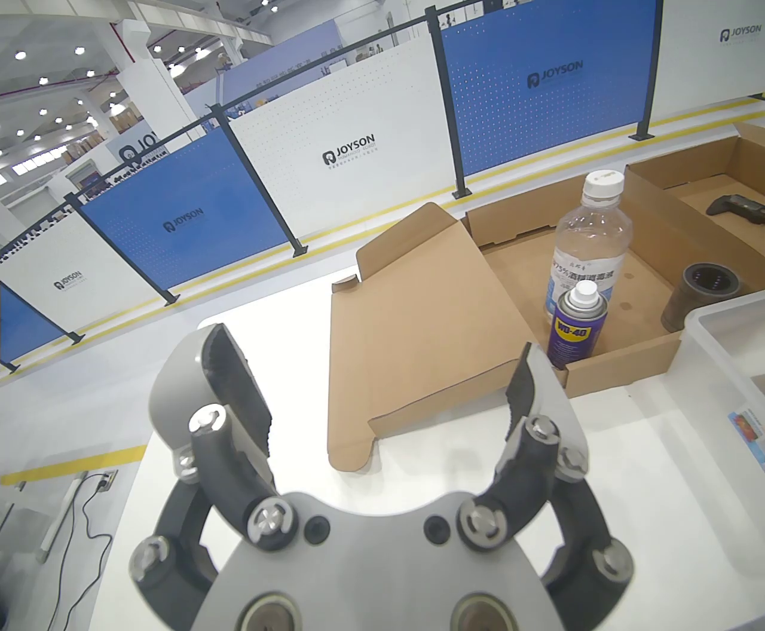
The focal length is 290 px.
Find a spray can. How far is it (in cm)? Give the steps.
Position in the image: (580, 309)
Edge pixels: (553, 316), (599, 333)
Apparent size = √((599 - 553)² + (333 - 316)²) = 49 px
True size ≈ 4.4 cm
Distance from the camera = focal length × true size / apparent size = 290 × 4.4 / 49 = 26.0 cm
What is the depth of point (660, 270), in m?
0.355
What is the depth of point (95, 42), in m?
2.184
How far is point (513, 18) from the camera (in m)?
1.588
